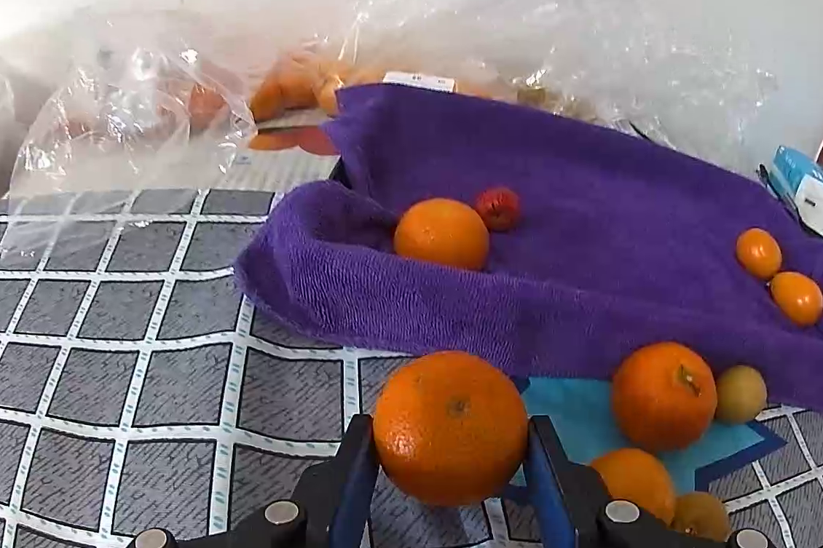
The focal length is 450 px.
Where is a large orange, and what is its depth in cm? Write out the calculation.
Pixel: (449, 427)
Endpoints: (373, 438), (528, 420)
Apparent size = √((528 − 373)² + (438 − 420)²) = 156 px
Physical size ≈ 3.8 cm
Depth = focal length × physical size ÷ apparent size = 450 × 3.8 ÷ 156 = 11.0 cm
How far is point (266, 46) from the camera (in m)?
0.28
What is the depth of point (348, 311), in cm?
15.6
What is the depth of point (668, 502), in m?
0.12
